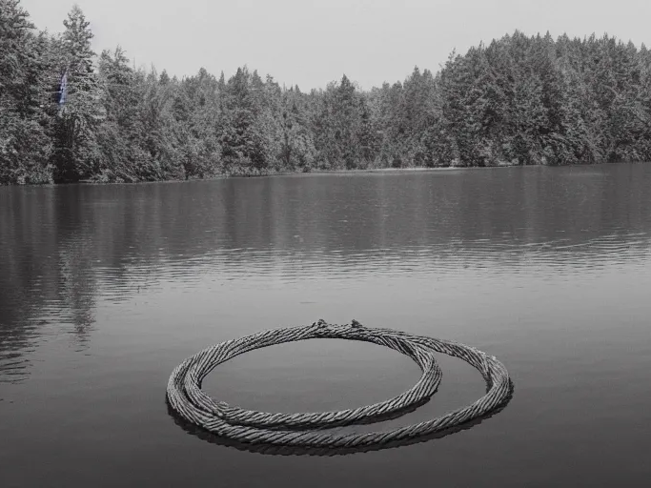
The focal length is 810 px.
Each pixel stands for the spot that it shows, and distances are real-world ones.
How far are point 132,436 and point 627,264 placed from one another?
13.6 meters

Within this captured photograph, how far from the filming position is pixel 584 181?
59.9m

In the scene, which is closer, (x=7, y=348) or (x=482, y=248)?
(x=7, y=348)

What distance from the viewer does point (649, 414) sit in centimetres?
871

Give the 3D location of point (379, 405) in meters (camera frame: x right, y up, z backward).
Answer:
(0.61, -1.81, -9.03)

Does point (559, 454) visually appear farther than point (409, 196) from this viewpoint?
No

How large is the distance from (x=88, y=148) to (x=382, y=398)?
66924 mm

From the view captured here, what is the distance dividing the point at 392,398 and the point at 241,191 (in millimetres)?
51330

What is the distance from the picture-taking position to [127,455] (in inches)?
327

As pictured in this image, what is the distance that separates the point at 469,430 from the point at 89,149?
68263mm

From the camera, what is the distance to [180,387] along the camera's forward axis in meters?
10.3

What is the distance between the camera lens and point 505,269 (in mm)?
18552

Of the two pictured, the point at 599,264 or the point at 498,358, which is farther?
the point at 599,264

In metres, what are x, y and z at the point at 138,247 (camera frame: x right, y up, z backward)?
(-5.67, -0.10, -25.14)

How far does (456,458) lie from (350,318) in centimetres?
631

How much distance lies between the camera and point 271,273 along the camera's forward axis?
19304 mm

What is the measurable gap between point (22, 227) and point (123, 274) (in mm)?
14123

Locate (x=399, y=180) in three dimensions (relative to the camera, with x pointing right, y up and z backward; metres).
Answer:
(6.59, 5.60, -71.08)

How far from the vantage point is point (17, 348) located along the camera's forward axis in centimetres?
1272

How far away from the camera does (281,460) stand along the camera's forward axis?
8.13m

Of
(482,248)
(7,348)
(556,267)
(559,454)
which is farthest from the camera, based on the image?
(482,248)

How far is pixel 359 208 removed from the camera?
3884cm

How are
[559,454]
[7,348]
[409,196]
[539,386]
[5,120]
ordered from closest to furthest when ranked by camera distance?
[559,454] < [539,386] < [7,348] < [409,196] < [5,120]
